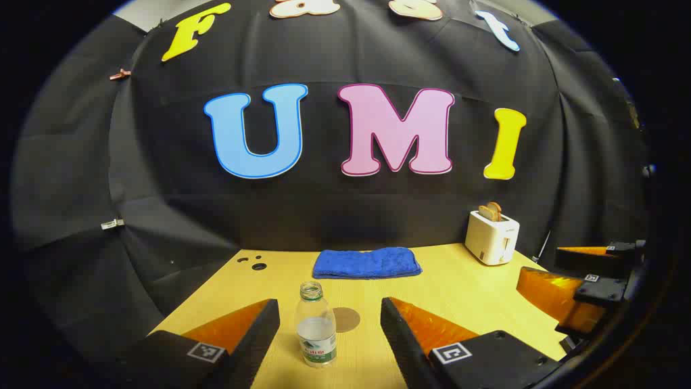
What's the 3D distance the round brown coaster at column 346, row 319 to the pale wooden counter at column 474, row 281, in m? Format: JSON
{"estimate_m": 0.402}

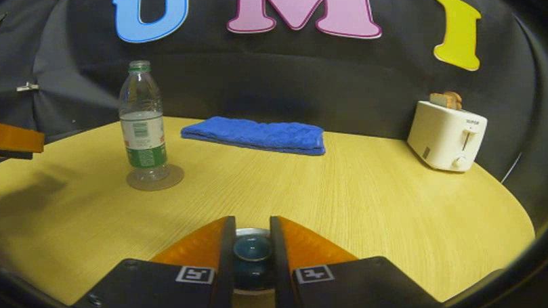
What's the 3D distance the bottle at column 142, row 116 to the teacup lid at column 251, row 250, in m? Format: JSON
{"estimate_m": 0.269}

